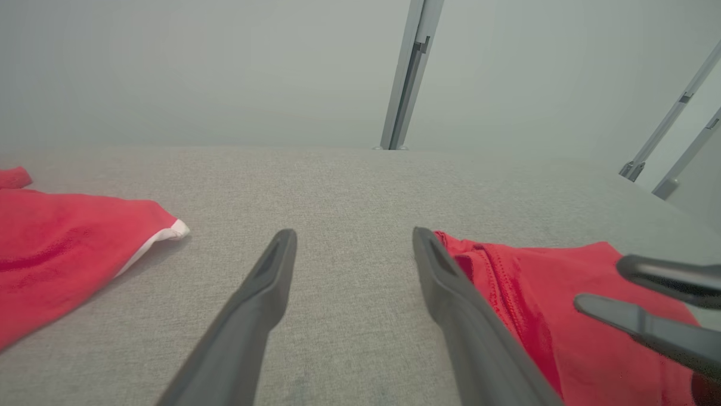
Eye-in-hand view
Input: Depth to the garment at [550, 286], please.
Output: Around 19.5 cm
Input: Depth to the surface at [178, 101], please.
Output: Around 56.8 cm
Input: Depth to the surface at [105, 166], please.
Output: Around 30.7 cm
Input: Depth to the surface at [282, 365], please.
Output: Around 16.7 cm
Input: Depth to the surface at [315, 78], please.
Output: Around 61.8 cm
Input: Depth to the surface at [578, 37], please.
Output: Around 71.2 cm
